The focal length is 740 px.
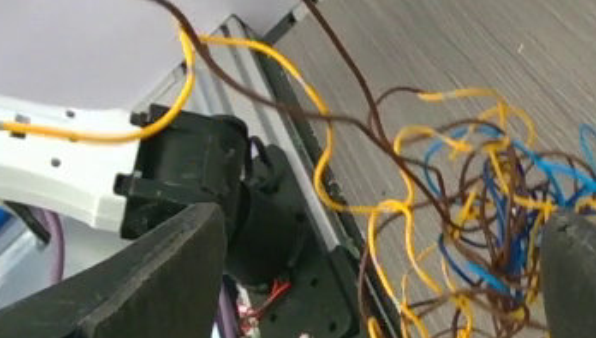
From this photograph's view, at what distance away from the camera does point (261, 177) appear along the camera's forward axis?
60.5 cm

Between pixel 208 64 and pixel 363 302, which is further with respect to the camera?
pixel 208 64

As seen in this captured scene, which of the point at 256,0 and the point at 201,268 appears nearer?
the point at 201,268

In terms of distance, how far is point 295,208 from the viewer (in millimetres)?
560

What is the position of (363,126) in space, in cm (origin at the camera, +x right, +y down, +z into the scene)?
(5.3, -3.3, 57.1)

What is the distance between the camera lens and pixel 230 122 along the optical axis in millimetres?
502

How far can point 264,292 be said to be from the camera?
1.787ft

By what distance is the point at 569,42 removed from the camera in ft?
1.562

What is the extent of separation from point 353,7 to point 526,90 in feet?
0.724

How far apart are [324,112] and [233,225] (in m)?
0.166

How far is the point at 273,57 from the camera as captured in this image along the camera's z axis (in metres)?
0.700

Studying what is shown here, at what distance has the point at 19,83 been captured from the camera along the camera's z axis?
774 millimetres

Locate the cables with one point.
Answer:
[494, 210]

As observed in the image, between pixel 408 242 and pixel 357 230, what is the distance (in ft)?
0.175

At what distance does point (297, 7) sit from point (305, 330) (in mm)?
362

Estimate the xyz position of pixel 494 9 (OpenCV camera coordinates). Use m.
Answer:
(0.148, -0.119, 0.537)

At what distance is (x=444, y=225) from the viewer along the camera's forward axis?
17.98 inches
